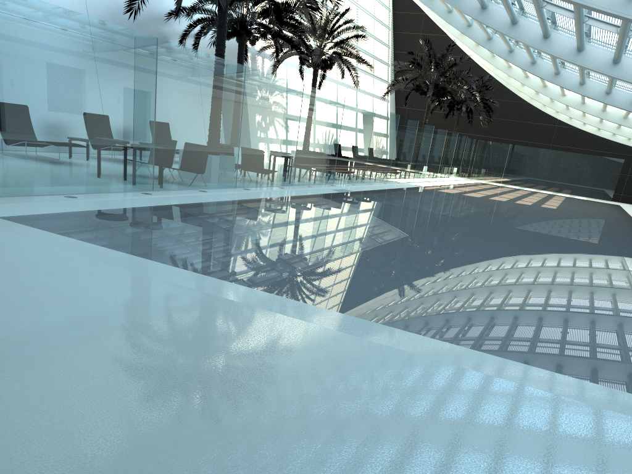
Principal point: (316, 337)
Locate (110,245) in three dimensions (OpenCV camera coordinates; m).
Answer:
(-2.33, -1.03, 6.10)

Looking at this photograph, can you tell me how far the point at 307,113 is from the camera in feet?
49.0

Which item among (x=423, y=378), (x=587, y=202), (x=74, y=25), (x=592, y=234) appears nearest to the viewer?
(x=423, y=378)

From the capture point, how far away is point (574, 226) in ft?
52.3

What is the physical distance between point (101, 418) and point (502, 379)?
2675 mm

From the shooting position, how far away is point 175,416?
276 centimetres

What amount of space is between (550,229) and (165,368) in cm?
1338

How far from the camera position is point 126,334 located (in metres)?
3.67

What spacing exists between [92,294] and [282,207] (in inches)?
284

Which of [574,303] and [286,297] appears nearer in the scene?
[286,297]

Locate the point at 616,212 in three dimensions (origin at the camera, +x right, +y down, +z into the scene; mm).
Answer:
(14551, -6051, 26022)

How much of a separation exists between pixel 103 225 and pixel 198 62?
5253 mm

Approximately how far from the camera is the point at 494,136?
125ft

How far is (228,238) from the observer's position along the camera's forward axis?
7.39 m

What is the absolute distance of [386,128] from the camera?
68.2 feet

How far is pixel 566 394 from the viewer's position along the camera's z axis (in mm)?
3810

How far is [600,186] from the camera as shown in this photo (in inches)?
1378

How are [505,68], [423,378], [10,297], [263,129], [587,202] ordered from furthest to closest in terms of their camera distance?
1. [587,202]
2. [505,68]
3. [263,129]
4. [10,297]
5. [423,378]

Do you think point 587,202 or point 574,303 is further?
point 587,202

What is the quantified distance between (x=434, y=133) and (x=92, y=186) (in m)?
21.8

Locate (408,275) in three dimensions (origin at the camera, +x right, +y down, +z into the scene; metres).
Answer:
(1.16, -0.77, 6.77)

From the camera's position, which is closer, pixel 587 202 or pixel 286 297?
pixel 286 297

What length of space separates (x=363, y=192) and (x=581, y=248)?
24.0 feet
